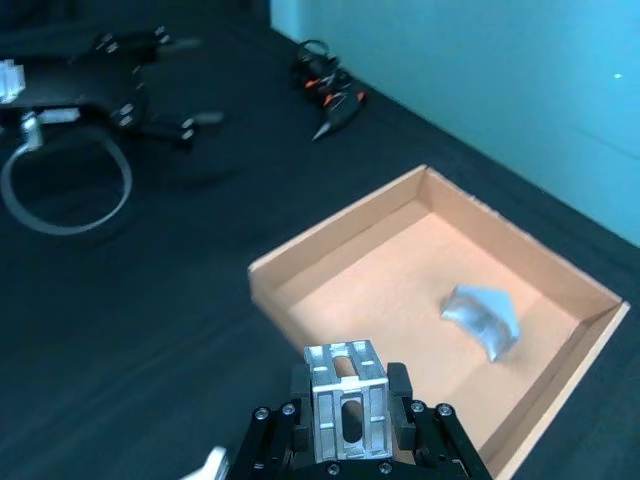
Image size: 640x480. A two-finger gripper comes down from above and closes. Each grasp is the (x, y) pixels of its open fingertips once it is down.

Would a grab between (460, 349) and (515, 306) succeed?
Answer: Yes

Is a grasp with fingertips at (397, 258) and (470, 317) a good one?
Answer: No

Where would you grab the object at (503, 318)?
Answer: [[436, 294], [519, 359]]

